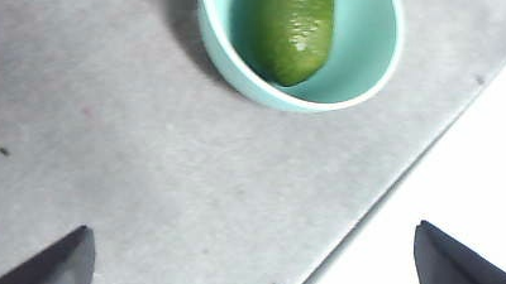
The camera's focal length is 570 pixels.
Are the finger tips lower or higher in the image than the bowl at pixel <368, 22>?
lower

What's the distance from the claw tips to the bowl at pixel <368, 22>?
approximately 247 millimeters

